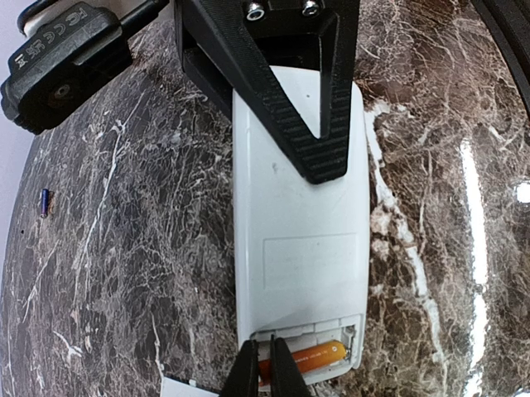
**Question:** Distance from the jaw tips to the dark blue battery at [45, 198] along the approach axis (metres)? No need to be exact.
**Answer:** 0.22 metres.

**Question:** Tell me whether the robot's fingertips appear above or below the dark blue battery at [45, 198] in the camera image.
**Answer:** The robot's fingertips appear below the dark blue battery at [45, 198] in the camera image.

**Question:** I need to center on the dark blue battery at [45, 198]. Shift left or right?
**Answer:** Left.

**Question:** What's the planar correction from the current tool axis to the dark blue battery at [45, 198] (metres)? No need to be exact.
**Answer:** Shift 0.29 metres to the left and 0.04 metres down.

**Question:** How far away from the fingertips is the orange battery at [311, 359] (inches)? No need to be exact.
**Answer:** 1 inch.

